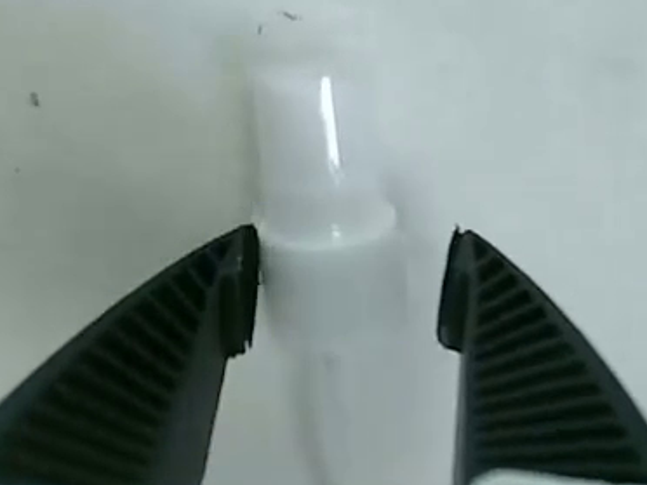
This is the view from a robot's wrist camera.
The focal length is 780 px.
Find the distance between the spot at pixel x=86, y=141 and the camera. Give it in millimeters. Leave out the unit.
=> 145
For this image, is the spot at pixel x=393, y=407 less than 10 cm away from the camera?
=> No.
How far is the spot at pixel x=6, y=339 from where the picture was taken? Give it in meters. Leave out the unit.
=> 0.161
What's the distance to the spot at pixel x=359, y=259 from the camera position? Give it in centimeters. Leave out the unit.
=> 14.2
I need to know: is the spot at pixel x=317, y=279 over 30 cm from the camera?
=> No.
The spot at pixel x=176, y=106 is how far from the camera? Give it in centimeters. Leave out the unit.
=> 14.2
